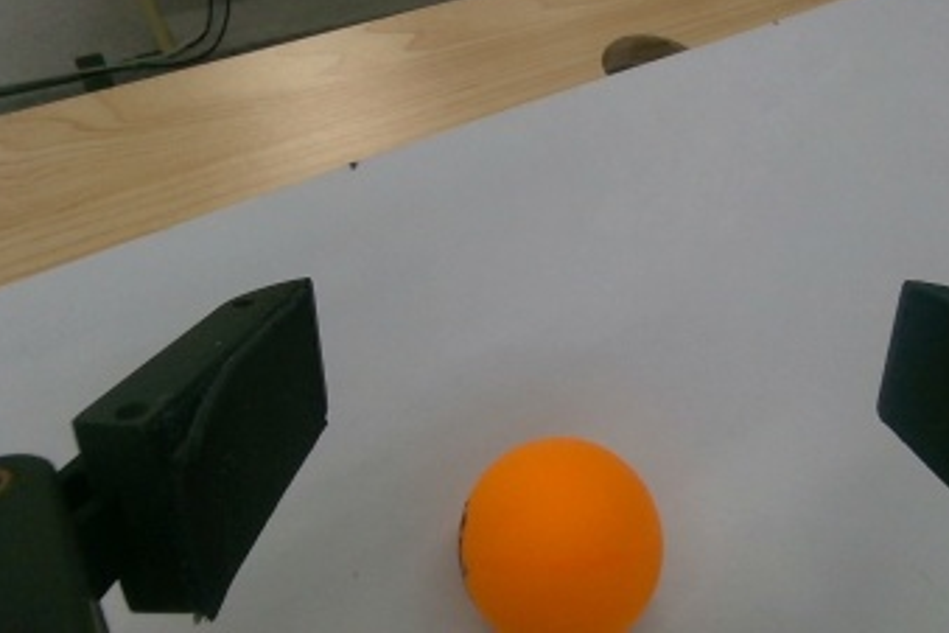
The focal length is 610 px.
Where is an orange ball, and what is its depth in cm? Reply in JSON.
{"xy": [561, 533], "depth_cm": 10.9}
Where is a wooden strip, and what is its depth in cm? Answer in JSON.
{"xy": [76, 175], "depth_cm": 21.4}
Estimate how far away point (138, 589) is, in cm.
6.3
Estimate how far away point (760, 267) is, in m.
0.193
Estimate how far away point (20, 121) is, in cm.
22.5
